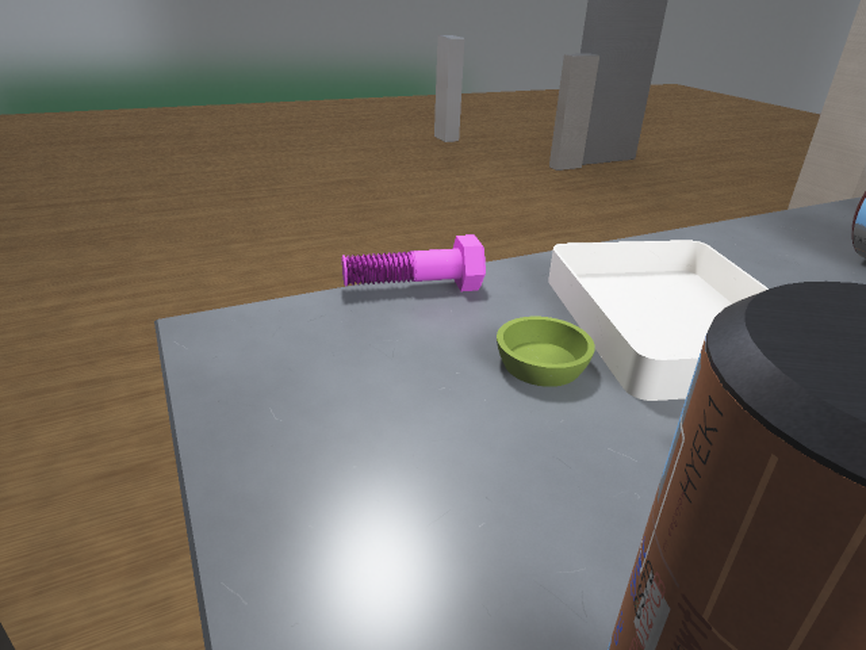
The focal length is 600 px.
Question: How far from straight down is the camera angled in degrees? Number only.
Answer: 60

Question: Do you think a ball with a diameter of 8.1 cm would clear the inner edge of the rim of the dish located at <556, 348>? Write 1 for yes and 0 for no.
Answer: 0

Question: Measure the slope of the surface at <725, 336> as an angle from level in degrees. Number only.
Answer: 45

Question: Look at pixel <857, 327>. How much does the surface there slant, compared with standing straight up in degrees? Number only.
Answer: 90

